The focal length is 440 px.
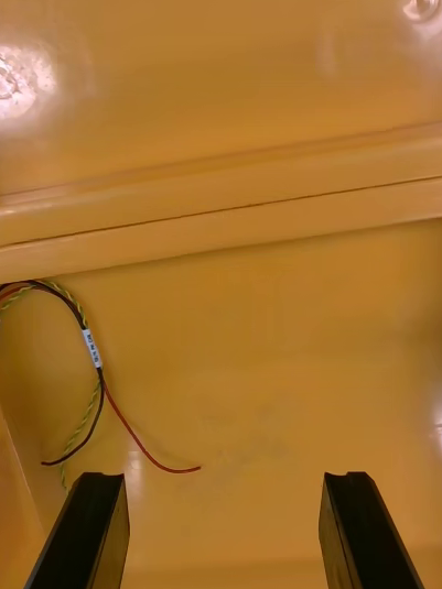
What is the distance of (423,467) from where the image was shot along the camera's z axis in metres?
0.273

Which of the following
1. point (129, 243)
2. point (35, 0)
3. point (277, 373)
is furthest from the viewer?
point (277, 373)

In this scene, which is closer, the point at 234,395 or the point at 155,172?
the point at 155,172

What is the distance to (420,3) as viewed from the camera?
19.5 cm

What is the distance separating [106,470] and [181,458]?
5.0 centimetres

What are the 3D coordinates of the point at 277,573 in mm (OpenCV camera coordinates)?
(39, 191, 304)

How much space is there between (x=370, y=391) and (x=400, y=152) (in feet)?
0.495

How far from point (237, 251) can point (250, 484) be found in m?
0.152

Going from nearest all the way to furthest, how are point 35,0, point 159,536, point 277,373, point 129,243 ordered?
point 129,243 < point 35,0 < point 277,373 < point 159,536

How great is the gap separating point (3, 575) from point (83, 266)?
21.2cm

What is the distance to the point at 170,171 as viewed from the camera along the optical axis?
0.214 m

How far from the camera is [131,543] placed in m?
0.301

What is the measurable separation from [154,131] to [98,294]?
9.5 centimetres

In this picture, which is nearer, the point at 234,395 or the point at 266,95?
the point at 266,95

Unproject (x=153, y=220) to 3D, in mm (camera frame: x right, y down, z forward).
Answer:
(-26, -29, 169)

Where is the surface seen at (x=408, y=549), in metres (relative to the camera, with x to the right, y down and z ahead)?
(0.125, 0.170, 0.293)

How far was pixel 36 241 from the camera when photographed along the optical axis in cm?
17.4

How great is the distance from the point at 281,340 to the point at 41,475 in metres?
0.180

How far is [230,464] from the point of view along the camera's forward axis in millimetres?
278

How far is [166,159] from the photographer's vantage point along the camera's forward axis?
0.729 ft

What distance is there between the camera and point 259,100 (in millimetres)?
211

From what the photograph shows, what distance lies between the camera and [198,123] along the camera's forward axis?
216 millimetres

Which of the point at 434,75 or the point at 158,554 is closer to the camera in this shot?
the point at 434,75
